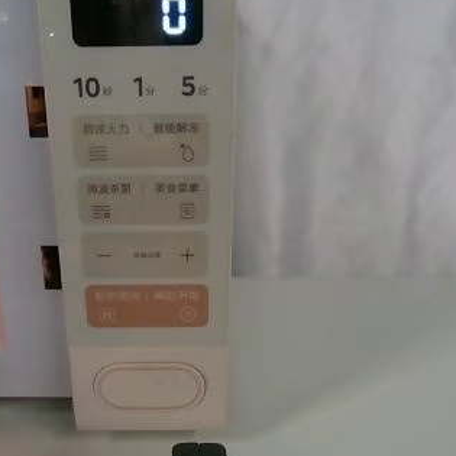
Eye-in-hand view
### What would the button @ 149,388 measure tip to tip?
5.7 cm

### Distance of the button @ 149,388 from the lens?
29.1 cm

